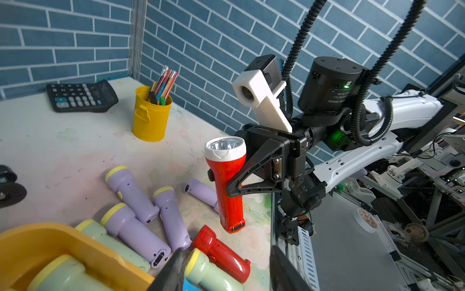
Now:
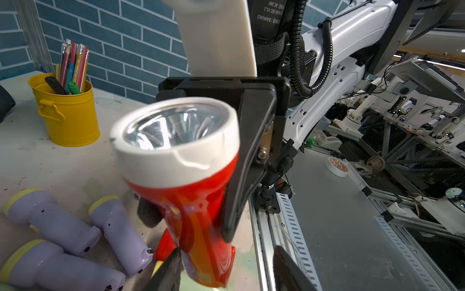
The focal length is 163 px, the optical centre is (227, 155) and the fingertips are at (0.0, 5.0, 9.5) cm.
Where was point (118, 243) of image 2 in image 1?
[169, 224]
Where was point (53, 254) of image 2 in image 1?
[130, 217]
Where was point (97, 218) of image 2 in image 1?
[159, 201]
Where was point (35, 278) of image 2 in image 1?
[119, 230]
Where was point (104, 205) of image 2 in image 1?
[164, 192]
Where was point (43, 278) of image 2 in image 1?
[123, 232]
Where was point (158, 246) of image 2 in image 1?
[196, 238]
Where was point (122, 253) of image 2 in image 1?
[170, 232]
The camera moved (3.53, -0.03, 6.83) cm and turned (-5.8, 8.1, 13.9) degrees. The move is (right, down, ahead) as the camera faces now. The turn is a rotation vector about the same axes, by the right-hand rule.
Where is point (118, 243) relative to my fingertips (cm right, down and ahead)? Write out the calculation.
In image 1: (169, 224)
Lens distortion: small
Corrected for the turn = (169, 224) rotated by (5.8, -8.1, -13.9) degrees = (162, 223)
Parallax in x = 162 − 118 = 44 px
Pixels from centre = 162 − 227 = -65 px
Depth = (focal length × move right − pixels from centre × move ahead) / parallax = (163 × 3.53 − (-65) × 6.83) / 44 = (575.39 − (-443.95)) / 44 = 1019.34 / 44 = 23.2 cm
Right of the camera ≈ -15.6 cm
Down from the camera ≈ 11.7 cm
From the fingertips = (right, down, depth) − fingertips = (-15.6, 11.7, 23.2) − (0.0, 5.0, 9.5) = (-15.6, 6.7, 13.7) cm
If I closed now, would that point be between the fingertips? no
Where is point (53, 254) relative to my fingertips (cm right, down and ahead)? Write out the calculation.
In image 1: (130, 217)
Lens distortion: small
Corrected for the turn = (130, 217) rotated by (5.8, -8.1, -13.9) degrees = (118, 229)
Parallax in x = 118 − 53 = 65 px
Pixels from centre = 118 − 227 = -109 px
Depth = (focal length × move right − pixels from centre × move ahead) / parallax = (163 × 3.53 − (-109) × 6.83) / 65 = (575.39 − (-744.47)) / 65 = 1319.86 / 65 = 20.3 cm
Right of the camera ≈ -21.8 cm
Down from the camera ≈ 11.5 cm
From the fingertips = (right, down, depth) − fingertips = (-21.8, 11.5, 20.3) − (0.0, 5.0, 9.5) = (-21.8, 6.5, 10.8) cm
If I closed now, would that point be between the fingertips? no
